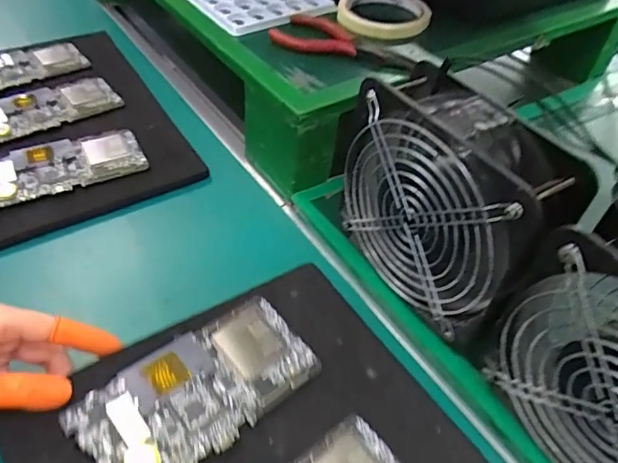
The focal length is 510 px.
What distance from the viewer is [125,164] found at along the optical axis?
0.491 meters

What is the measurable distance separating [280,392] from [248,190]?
225 mm

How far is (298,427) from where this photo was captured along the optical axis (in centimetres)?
32.6

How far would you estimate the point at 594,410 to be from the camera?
27.8cm

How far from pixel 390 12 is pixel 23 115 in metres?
0.408

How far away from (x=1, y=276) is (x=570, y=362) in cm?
44.6

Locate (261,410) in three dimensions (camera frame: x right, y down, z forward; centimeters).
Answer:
(-3.1, 11.5, 32.8)

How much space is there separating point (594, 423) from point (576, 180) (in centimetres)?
13.0

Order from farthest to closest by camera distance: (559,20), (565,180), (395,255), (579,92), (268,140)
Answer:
(579,92) → (559,20) → (268,140) → (395,255) → (565,180)

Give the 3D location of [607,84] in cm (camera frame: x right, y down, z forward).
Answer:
(35.8, -17.7, 64.7)

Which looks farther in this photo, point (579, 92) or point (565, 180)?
point (579, 92)

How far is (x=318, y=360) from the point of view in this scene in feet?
1.181

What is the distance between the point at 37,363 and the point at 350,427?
208mm

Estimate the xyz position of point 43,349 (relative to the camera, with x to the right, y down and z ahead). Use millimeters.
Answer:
(-173, 77, 323)

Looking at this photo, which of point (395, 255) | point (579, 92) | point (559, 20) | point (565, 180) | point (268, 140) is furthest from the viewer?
point (579, 92)

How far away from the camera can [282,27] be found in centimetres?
50.2

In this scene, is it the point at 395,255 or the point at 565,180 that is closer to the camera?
the point at 565,180

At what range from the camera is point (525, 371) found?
0.312 metres

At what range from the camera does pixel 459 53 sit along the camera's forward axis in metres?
0.499

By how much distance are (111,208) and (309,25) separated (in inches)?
10.37

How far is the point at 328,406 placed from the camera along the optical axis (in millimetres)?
337

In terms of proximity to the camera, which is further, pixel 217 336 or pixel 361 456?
pixel 217 336

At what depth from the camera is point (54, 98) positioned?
1.848 feet
